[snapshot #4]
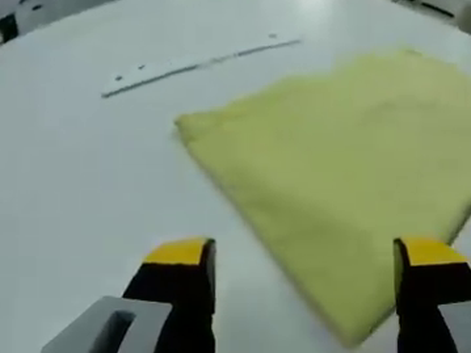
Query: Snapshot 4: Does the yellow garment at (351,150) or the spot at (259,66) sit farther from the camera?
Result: spot at (259,66)
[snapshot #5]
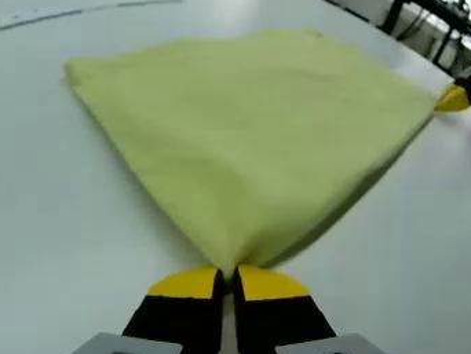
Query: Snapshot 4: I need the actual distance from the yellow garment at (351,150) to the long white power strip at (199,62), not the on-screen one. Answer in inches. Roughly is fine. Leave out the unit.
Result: 9
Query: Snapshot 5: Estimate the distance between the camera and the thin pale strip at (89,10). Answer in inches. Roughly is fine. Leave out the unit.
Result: 12
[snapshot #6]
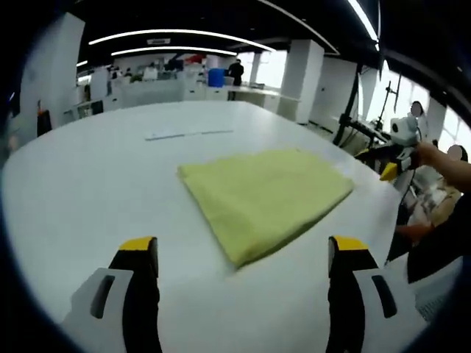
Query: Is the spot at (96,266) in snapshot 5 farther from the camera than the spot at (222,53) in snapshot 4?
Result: no
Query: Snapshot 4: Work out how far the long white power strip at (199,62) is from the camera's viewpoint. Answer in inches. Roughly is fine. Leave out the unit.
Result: 13
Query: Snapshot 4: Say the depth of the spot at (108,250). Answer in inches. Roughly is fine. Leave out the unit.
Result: 7
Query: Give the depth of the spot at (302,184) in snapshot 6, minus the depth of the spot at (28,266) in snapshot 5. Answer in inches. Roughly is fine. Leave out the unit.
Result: 8
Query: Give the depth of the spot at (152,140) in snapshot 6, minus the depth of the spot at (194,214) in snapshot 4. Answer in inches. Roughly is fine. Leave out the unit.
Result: 8
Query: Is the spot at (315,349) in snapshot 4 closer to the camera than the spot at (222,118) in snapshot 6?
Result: yes
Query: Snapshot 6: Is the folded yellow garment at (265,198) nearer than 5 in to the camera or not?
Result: no
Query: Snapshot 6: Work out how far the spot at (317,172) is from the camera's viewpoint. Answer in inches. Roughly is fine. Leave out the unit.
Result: 15
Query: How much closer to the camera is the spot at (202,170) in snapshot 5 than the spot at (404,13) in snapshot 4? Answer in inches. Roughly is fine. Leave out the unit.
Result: 13
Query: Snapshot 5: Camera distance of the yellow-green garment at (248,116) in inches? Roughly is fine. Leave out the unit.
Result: 8
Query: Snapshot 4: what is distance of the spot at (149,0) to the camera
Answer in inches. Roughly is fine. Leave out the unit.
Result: 25
